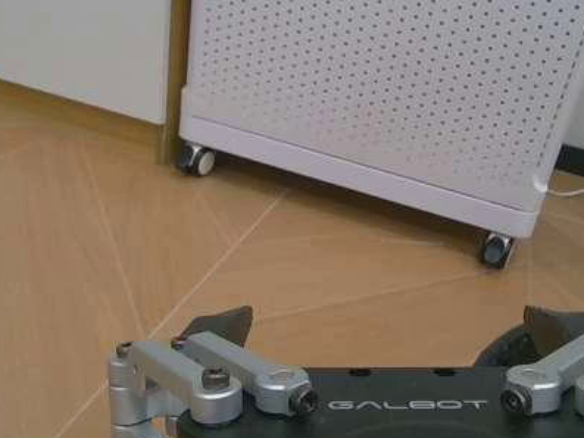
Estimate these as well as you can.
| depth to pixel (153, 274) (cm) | 72.6 |
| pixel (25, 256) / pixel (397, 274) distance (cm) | 46.2 |
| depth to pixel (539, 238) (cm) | 92.9 |
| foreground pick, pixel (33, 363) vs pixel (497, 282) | pixel (33, 363) |
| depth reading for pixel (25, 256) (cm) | 72.3 |
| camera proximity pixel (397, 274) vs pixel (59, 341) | pixel (59, 341) |
